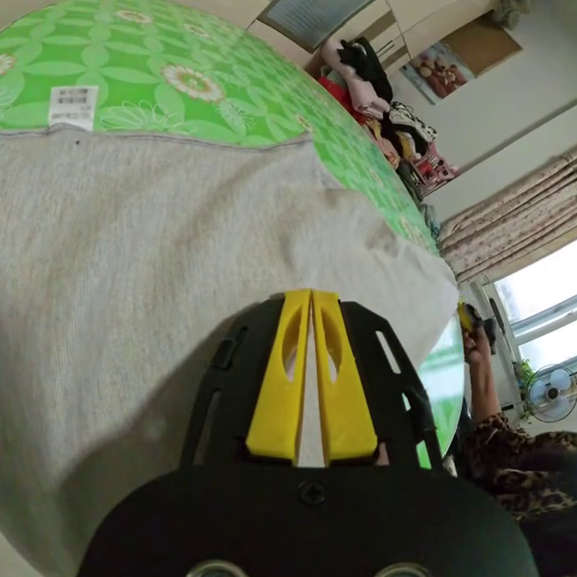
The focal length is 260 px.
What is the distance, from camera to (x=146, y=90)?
0.226 meters

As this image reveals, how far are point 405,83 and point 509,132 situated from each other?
1220mm

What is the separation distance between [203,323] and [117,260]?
6.6 cm

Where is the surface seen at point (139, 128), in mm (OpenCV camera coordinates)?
(-148, -156, 201)

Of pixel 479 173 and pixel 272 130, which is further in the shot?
pixel 479 173

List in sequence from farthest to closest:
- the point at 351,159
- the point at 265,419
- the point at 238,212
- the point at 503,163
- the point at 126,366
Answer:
the point at 503,163
the point at 351,159
the point at 238,212
the point at 126,366
the point at 265,419

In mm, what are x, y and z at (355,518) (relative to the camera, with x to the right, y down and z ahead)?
(13, 48, 39)

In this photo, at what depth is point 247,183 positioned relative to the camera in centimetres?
22.5

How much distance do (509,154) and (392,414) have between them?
3109 mm

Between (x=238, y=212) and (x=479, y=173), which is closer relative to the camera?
(x=238, y=212)

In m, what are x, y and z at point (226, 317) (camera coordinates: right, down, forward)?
(-0.042, 0.020, 0.173)

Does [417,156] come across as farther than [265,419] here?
Yes

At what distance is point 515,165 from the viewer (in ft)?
5.842

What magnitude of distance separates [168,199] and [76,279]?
90 millimetres

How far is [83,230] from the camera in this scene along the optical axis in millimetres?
118

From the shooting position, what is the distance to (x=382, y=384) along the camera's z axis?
0.247 ft

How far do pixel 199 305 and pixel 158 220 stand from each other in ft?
0.212

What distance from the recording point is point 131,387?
11.5 centimetres

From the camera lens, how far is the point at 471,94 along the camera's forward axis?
1.767 m

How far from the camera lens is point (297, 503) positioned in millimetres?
43

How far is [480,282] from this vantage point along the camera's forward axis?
2.562 m

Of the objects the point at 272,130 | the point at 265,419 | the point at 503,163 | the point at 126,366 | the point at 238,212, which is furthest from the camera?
the point at 503,163

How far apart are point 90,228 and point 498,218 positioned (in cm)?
288.2
